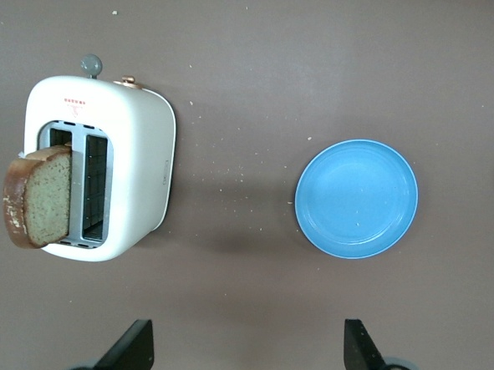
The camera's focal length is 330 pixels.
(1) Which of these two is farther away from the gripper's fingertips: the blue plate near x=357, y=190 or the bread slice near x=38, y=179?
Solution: blue plate
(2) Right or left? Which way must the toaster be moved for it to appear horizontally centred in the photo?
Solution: right
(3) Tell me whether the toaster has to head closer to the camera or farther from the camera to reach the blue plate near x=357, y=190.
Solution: farther
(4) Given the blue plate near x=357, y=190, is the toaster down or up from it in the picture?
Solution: up
